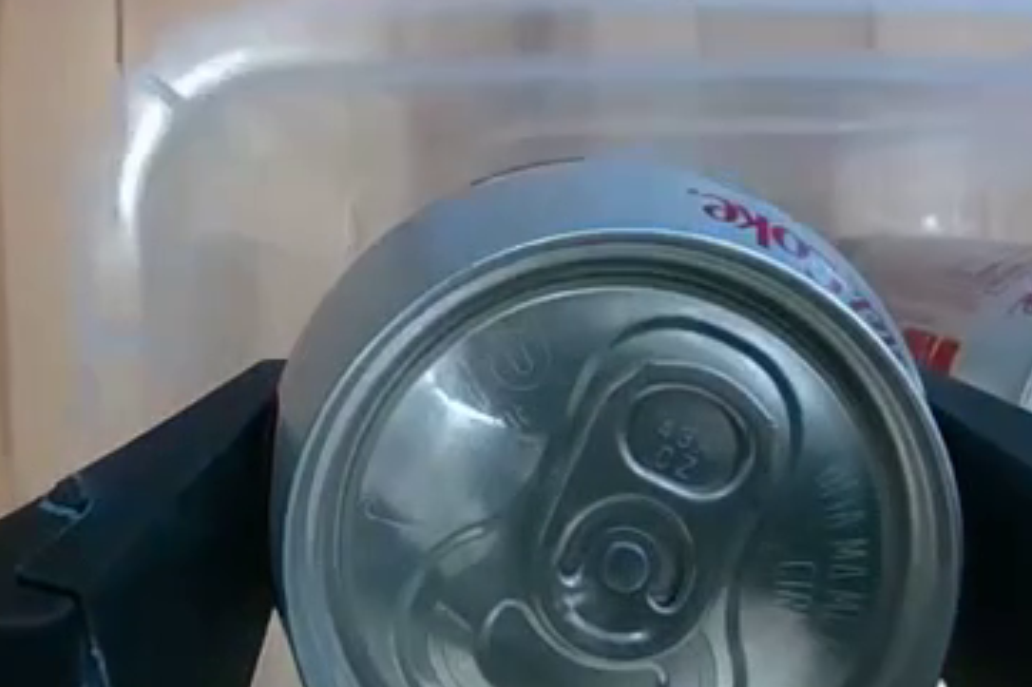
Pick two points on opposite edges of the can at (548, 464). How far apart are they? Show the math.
True size: about 5.7 cm
Edges: (277, 467), (944, 460)
Apparent size = sqrt((944 - 277)^2 + (467 - 460)^2) = 667 px
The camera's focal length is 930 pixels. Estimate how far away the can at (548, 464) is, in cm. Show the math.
Distance = focal length * true size / apparent size = 930 * 5.7 / 667 = 7.9 cm
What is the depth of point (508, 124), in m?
0.28
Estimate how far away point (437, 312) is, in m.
0.08
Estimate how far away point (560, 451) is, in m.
0.08
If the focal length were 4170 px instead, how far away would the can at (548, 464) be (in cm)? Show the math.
Distance = focal length * true size / apparent size = 4170 * 5.7 / 667 = 35.6 cm
